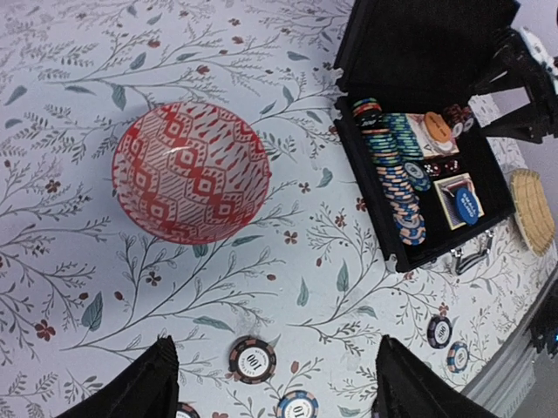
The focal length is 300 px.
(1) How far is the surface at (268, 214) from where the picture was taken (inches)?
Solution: 10.9 in.
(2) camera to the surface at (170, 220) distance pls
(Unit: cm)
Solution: 22.8 cm.
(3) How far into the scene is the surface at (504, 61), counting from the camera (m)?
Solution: 0.184 m.
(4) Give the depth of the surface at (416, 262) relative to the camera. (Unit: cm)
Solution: 27.6 cm.
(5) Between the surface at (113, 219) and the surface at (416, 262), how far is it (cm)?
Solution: 28.9 cm.
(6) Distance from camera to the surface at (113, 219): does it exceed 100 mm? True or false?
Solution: True.
